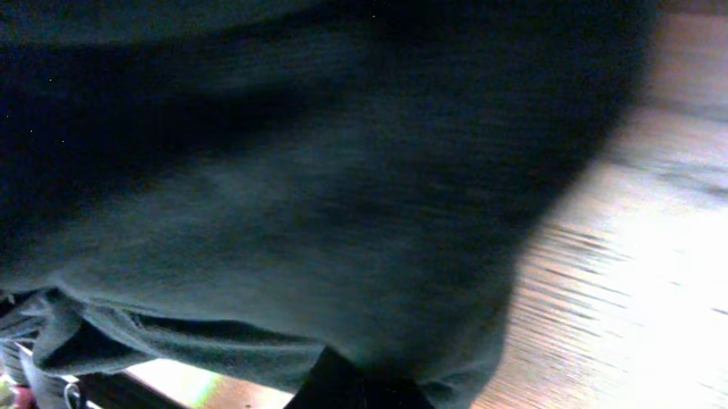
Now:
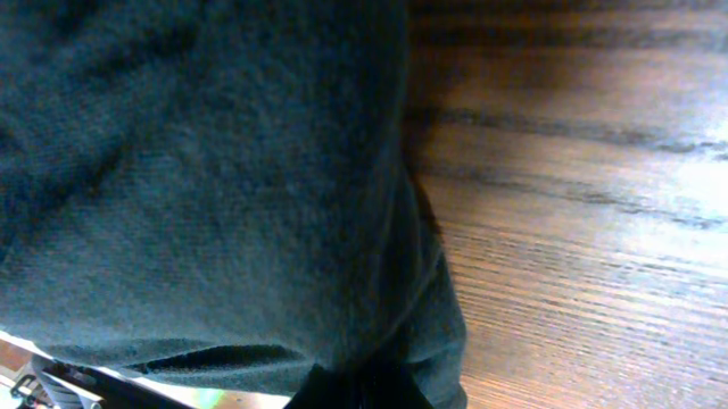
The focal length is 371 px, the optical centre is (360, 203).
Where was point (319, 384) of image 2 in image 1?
on the gripper
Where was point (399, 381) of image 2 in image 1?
on the gripper
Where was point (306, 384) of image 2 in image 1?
on the gripper
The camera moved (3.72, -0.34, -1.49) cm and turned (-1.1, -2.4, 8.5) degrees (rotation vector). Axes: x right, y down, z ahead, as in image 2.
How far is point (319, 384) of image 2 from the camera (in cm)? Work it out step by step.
In image 1: it moves with the camera, so can't triangulate
Depth ≈ 6.0 cm
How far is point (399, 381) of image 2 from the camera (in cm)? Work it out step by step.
In image 1: it moves with the camera, so can't triangulate
Depth ≈ 6.1 cm
